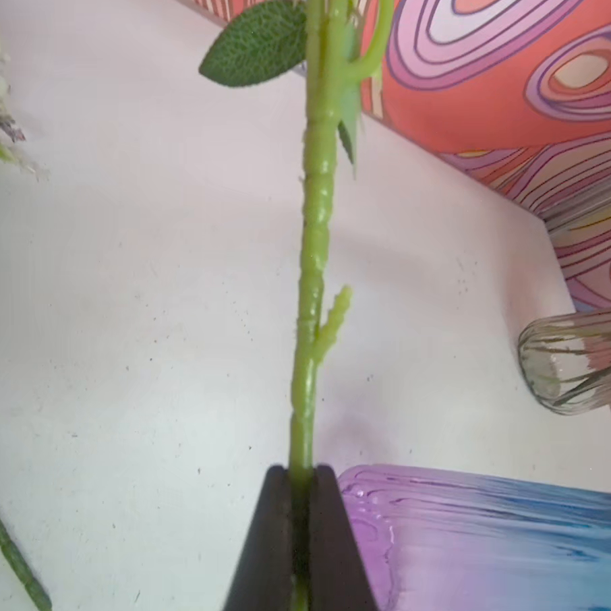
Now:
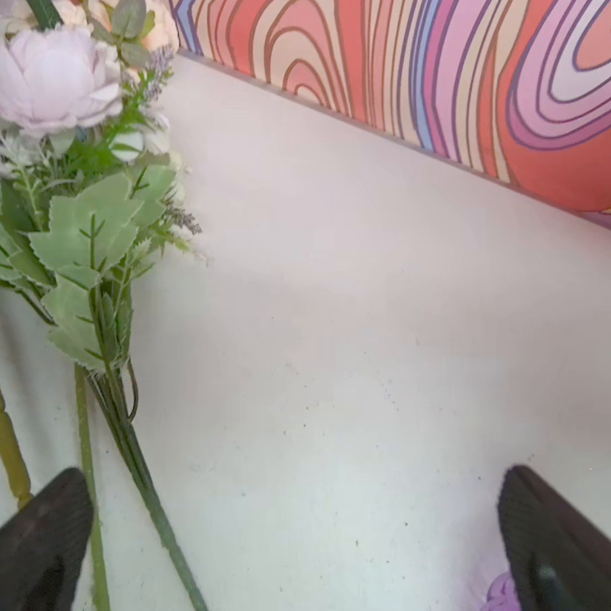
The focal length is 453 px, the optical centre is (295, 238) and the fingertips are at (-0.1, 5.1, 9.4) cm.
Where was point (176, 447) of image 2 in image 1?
out of view
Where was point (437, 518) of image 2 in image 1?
[280, 439]
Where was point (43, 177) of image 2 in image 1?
out of view
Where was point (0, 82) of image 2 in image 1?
out of view
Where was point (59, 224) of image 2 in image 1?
out of view
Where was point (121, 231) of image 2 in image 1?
out of view
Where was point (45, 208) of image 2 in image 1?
out of view
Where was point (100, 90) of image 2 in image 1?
out of view
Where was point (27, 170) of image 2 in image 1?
out of view
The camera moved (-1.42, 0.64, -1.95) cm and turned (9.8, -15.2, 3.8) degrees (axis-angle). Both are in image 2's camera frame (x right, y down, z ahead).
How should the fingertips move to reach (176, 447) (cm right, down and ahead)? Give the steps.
Same point in image 1: out of view, so can't triangulate
Estimated depth ~ 24.8 cm
Right of the camera ~ -6.6 cm
Down from the camera ~ 10.7 cm
Offset = (right, down, depth) - fingertips = (-6.6, 10.7, 24.8) - (-0.1, 5.1, 9.4) = (-6.5, 5.6, 15.4) cm
Between the fingers? no
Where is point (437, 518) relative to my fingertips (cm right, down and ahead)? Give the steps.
Same point in image 1: (280, 439)
Lens distortion: small, but non-square pixels can throw off triangulation
Estimated depth ~ 28.4 cm
Right of the camera ~ 8.9 cm
Down from the camera ~ 16.4 cm
Offset = (right, down, depth) - fingertips = (8.9, 16.4, 28.4) - (-0.1, 5.1, 9.4) = (9.0, 11.3, 19.0) cm
Between the fingers? no
